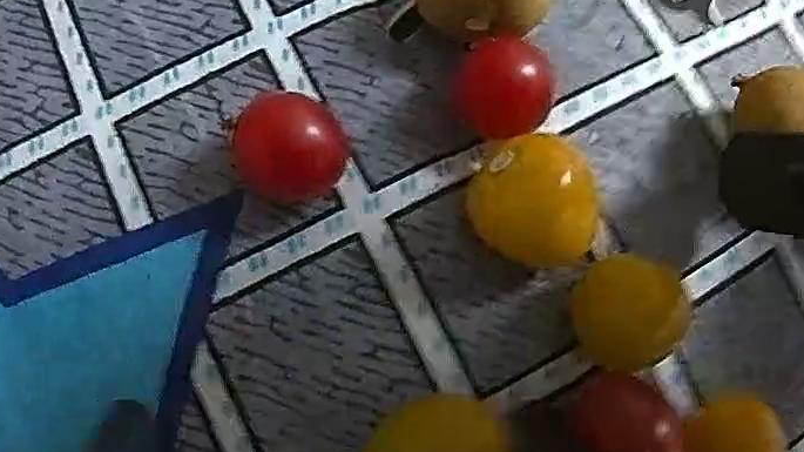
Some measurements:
With scissors working up from the picture's bottom, which of the red cherry tomato seen at (x=626, y=430) or the lone red tomato seen at (x=290, y=143) do they reach first? -> the red cherry tomato
If this photo were flipped upside down, would the lone red tomato seen at (x=290, y=143) appear below the red cherry tomato seen at (x=626, y=430)? -> yes
If you listed the objects in the order a Hebrew reader scans a line, which comes last, the lone red tomato seen at (x=290, y=143) or the red cherry tomato seen at (x=626, y=430)? -> the lone red tomato
Would pushing the red cherry tomato seen at (x=626, y=430) to the left, as seen from the camera, move it toward the lone red tomato seen at (x=290, y=143)? -> yes
